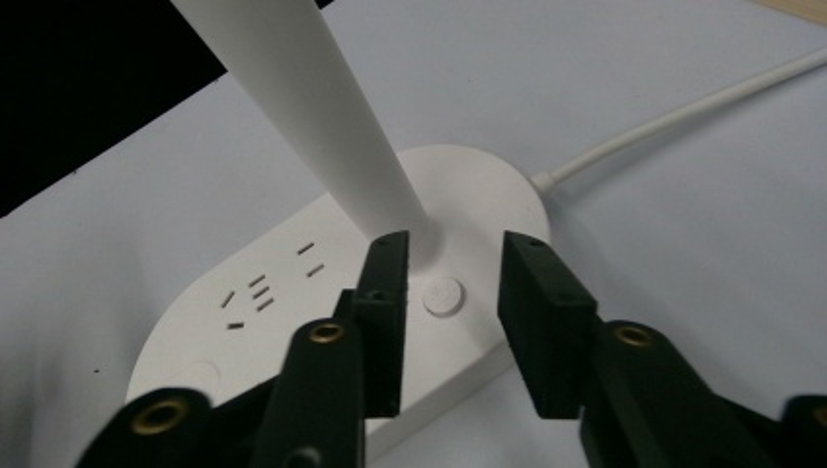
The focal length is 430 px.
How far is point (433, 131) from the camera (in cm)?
23.5
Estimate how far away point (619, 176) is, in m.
0.184
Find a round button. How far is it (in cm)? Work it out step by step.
Pixel: (443, 295)
Edge pixels: (424, 297), (463, 297)
Size in pixels = 463 - 424 = 39 px
Physical size ≈ 1.4 cm
Depth = focal length × physical size / size in pixels = 430 × 1.4 / 39 = 15.4 cm
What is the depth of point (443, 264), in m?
0.154
